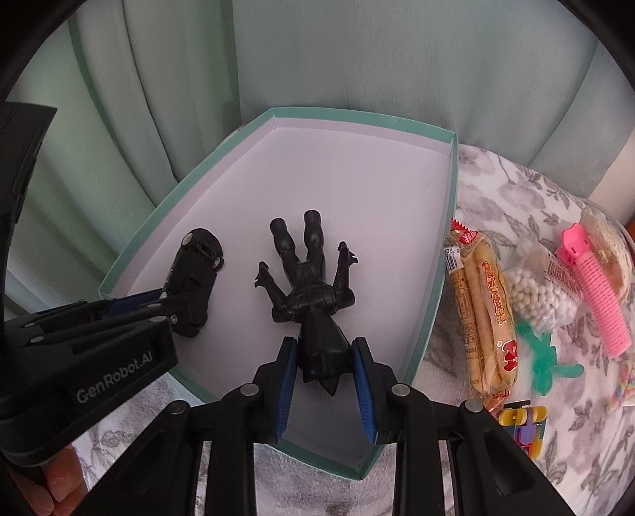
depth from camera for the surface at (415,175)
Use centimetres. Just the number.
19.9
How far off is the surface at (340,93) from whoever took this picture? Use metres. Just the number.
0.216
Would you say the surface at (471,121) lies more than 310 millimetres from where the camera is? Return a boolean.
False
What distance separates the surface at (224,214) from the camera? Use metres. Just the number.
0.201
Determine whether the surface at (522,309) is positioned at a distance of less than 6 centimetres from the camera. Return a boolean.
False
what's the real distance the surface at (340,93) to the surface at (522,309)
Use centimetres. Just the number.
27.0
